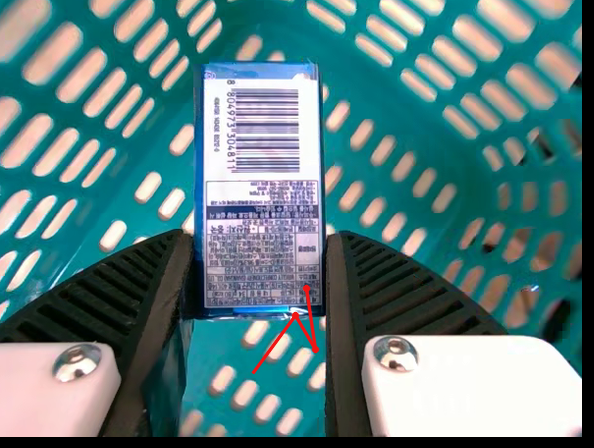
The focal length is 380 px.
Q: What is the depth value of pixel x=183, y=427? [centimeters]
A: About 24.8 cm
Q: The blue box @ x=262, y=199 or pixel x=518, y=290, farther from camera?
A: Pixel x=518, y=290
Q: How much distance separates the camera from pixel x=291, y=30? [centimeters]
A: About 24.2 cm
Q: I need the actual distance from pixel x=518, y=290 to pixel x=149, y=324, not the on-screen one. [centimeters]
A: About 18.0 cm
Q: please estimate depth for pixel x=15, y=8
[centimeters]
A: About 10.7 cm
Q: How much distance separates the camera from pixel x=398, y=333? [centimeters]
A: About 8.1 cm
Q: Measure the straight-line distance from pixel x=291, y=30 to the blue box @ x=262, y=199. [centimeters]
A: About 17.1 cm
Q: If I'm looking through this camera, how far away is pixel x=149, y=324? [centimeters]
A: About 8.1 cm
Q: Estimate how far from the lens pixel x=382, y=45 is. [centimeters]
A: About 21.6 cm
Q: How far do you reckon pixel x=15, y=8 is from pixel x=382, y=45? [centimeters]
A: About 17.5 cm
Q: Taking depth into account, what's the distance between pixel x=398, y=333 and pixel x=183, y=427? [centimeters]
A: About 22.0 cm
